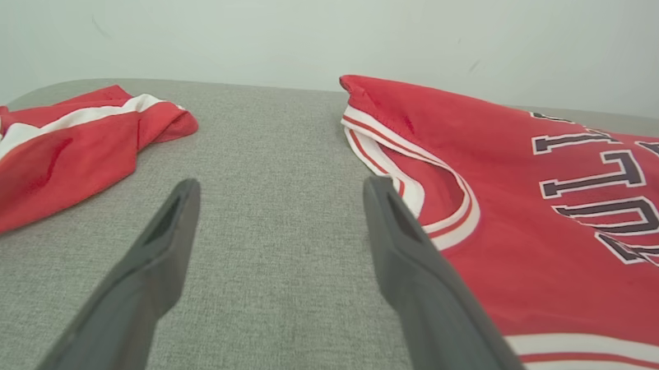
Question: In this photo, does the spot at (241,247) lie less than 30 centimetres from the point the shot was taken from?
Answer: yes

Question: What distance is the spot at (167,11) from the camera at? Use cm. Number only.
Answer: 57.3

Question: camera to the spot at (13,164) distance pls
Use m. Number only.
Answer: 0.215

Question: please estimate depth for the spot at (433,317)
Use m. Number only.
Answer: 0.082

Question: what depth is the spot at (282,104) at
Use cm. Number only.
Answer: 42.6

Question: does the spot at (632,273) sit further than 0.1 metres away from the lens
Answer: yes

